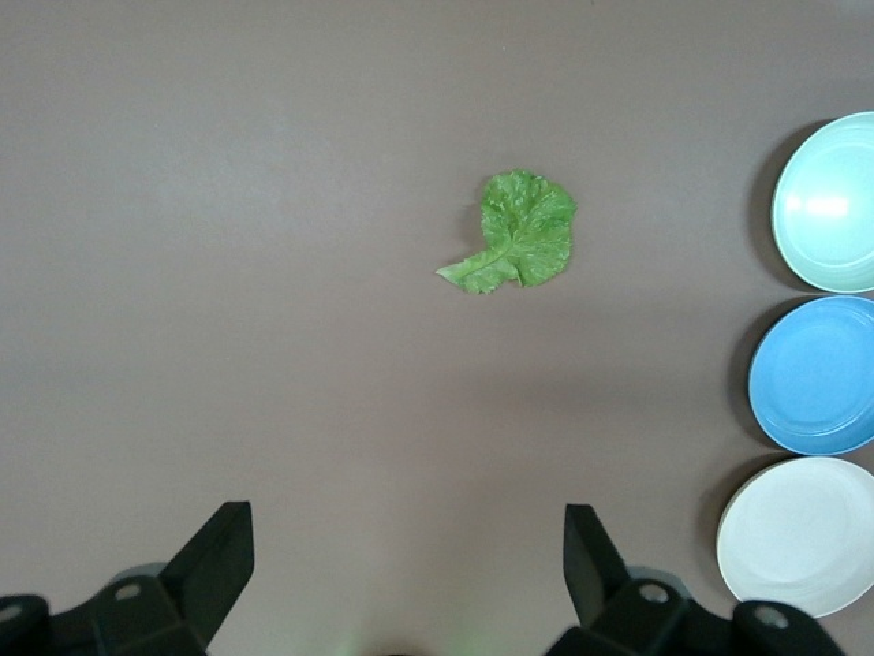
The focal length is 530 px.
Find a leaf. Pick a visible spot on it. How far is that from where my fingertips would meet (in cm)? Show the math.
Where the fingertips would meet: pixel (408, 534), depth ~ 16.4 cm
Leaf: pixel (529, 212), depth ~ 59.6 cm
Ahead = object depth - fingertip depth = 59.6 - 16.4 = 43.2 cm
Right of the fingertips ~ 10.9 cm
Down from the fingertips ~ -19.9 cm
Straight-line distance = sqrt(ahead**2 + right**2 + down**2) = sqrt(43.2**2 + 10.9**2 + (-19.9)**2) = 48.8 cm
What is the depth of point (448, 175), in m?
0.598
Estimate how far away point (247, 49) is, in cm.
56.9
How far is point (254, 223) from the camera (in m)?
0.602
